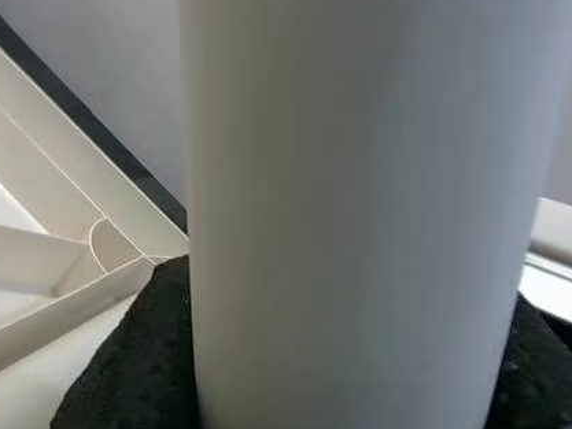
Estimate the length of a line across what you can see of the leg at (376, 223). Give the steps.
Actual size ≈ 3.5 cm
Opposite edges: (191, 223), (531, 223)
Size in the image = 531 - 191 = 340 px
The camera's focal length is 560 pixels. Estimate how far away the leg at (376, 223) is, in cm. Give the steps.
Distance = focal length * actual size / size in the image = 560 * 3.5 / 340 = 5.8 cm
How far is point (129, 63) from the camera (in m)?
0.506
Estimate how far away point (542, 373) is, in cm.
6.2
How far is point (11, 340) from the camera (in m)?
0.225
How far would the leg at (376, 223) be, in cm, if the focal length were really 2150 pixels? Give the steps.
Distance = focal length * actual size / size in the image = 2150 * 3.5 / 340 = 22.1 cm
